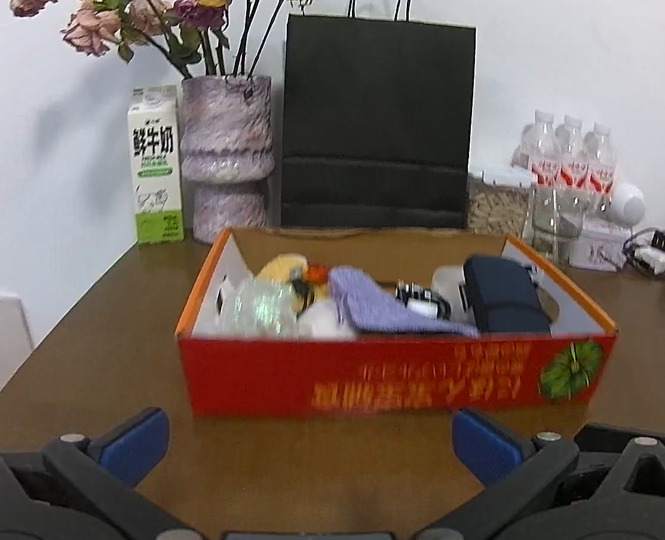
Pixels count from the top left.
> Which has the lower depth value, the point at (527, 227) or the point at (365, 371)?
Pretty sure it's the point at (365, 371).
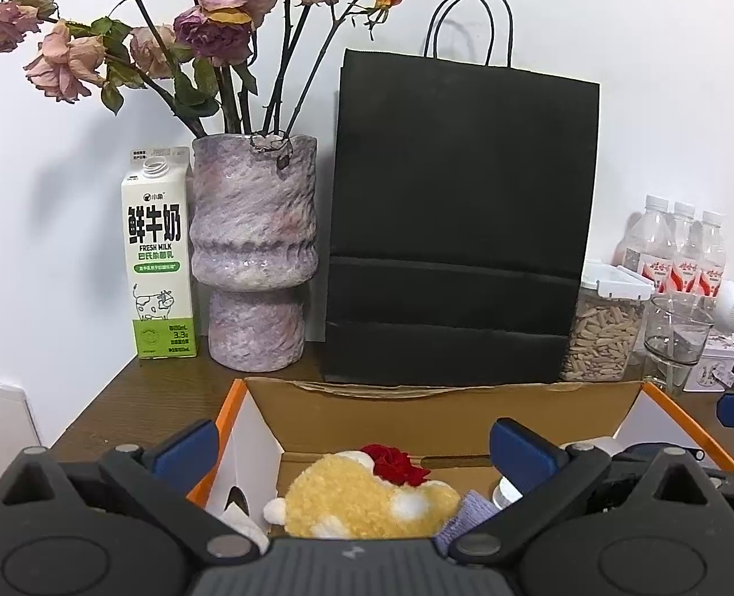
> Which has the lower depth value, the point at (28, 168) or the point at (444, 125)?
Pretty sure it's the point at (444, 125).
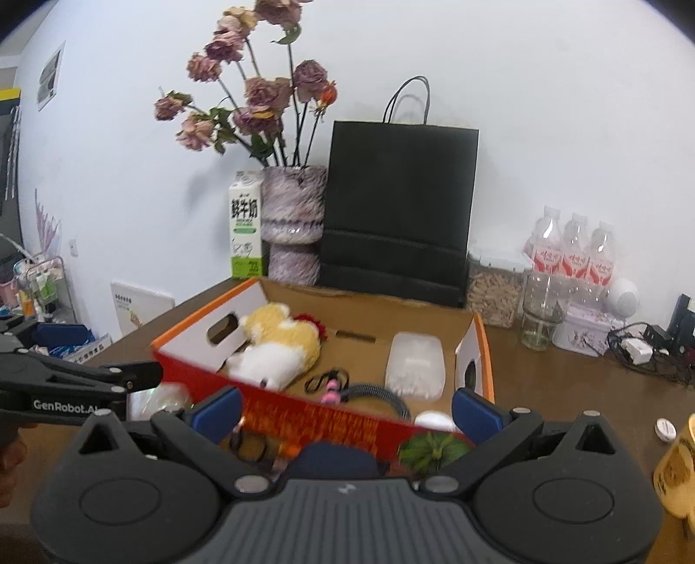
> Which has the lower depth value, the point at (155, 346) or the point at (72, 277)?
Pretty sure it's the point at (155, 346).
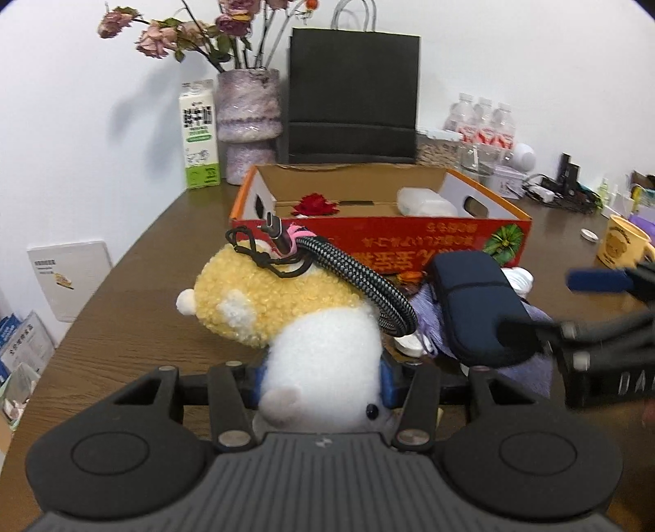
> Which has the lower depth value, the point at (344, 318) or the point at (444, 63)?
Pretty sure it's the point at (344, 318).
